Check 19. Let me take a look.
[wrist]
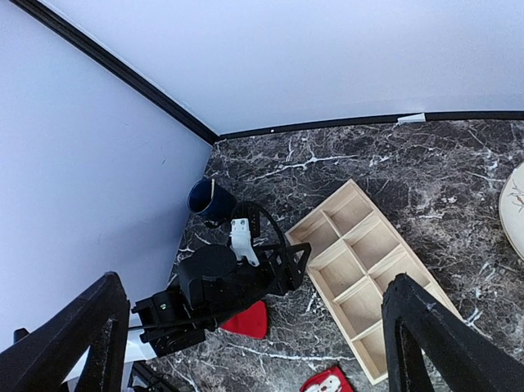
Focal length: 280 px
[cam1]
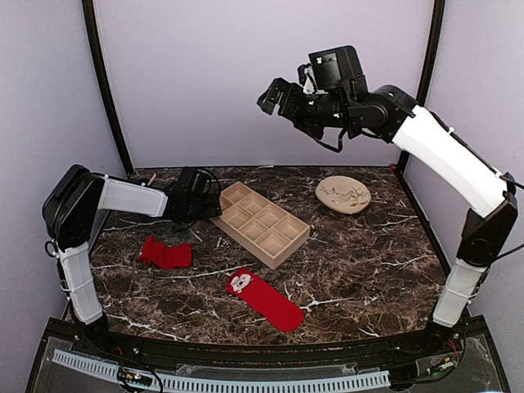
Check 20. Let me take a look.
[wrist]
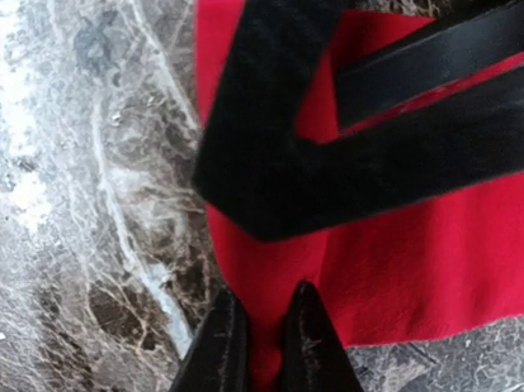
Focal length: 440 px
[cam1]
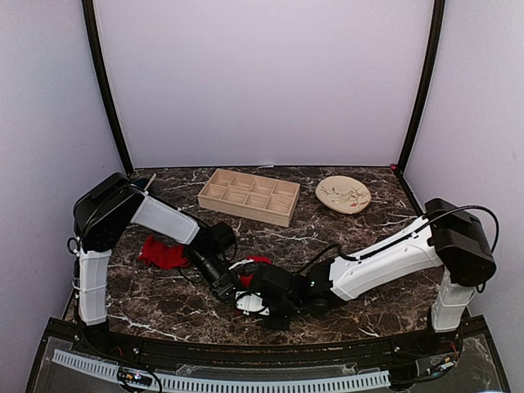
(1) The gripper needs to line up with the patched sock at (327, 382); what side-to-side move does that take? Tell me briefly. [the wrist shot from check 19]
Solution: Just about 12.4 centimeters right.
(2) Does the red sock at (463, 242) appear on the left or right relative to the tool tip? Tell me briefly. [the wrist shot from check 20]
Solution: Should be right.
